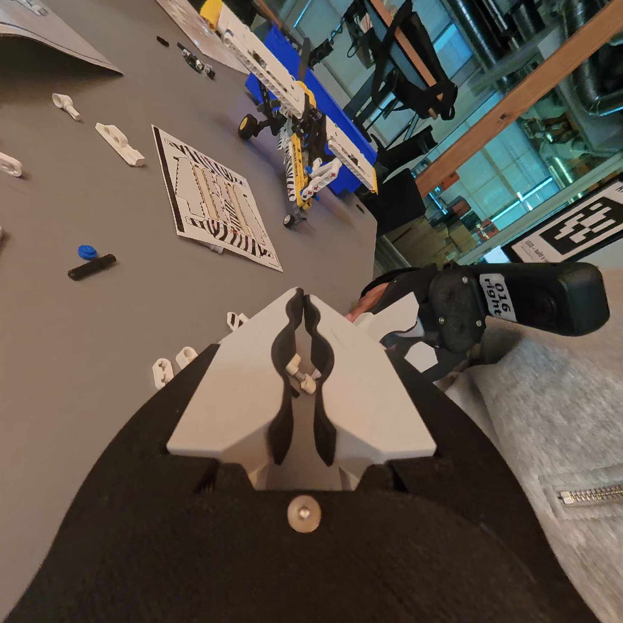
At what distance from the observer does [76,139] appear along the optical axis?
0.188 metres

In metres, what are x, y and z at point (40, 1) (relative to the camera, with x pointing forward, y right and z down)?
(0.243, -0.228, -0.259)

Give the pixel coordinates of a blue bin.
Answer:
[337,112]

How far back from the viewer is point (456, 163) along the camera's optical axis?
260.1 cm

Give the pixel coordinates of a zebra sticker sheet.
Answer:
[212,198]

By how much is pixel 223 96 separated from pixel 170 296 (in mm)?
439

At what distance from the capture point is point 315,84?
0.519m

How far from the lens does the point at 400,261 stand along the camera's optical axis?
446.4 cm

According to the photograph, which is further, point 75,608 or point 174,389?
point 174,389

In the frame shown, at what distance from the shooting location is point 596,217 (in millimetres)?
726

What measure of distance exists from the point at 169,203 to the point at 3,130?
0.087 metres

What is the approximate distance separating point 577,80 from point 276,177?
438.8cm

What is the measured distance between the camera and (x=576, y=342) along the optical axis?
0.266 m

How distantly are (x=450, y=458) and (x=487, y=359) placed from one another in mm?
322

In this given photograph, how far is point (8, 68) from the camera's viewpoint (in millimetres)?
181

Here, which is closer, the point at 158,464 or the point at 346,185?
the point at 158,464

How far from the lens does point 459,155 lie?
8.438 feet

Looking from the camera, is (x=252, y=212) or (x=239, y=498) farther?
(x=252, y=212)

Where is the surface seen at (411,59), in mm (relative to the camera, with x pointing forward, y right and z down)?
(1421, 480, -1216)
